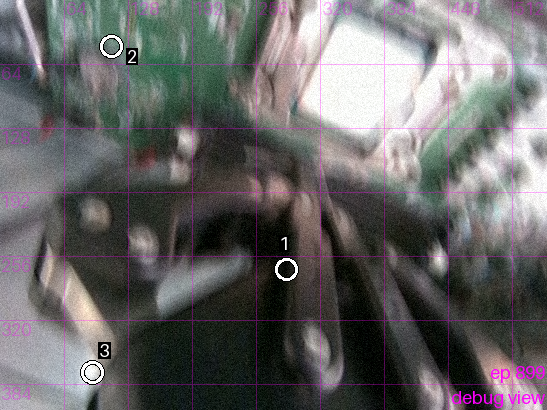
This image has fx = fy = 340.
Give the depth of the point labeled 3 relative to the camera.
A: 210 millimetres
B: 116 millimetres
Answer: B: 116 millimetres
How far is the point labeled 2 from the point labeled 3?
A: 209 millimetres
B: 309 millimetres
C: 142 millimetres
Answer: C: 142 millimetres
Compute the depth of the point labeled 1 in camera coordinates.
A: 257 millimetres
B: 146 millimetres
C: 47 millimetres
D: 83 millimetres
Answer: D: 83 millimetres
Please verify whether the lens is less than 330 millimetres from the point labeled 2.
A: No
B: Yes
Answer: B: Yes
